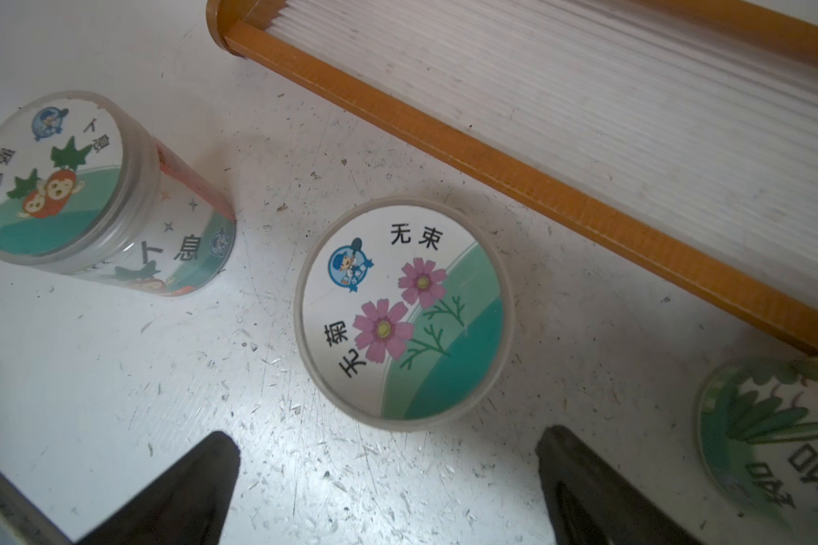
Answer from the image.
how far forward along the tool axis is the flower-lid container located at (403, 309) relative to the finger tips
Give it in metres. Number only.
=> 0.037
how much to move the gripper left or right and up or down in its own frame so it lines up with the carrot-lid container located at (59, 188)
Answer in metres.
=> 0.148 to the left and 0.056 up
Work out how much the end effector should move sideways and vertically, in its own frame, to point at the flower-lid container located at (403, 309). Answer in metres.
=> 0.008 to the right and 0.024 up
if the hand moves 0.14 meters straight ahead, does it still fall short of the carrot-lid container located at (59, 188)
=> no
